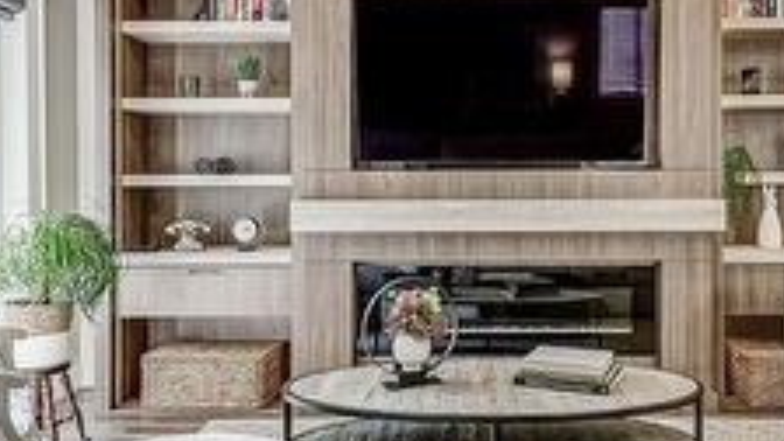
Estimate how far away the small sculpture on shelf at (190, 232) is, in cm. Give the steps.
Edge pixels: (162, 234), (212, 234)
Physical size ≈ 24.7 cm
Size in pixels = 212 − 162 = 50 px
Focal length ≈ 910 px
Distance from the camera = focal length × physical size ÷ size in pixels = 910 × 24.7 ÷ 50 = 449.5 cm
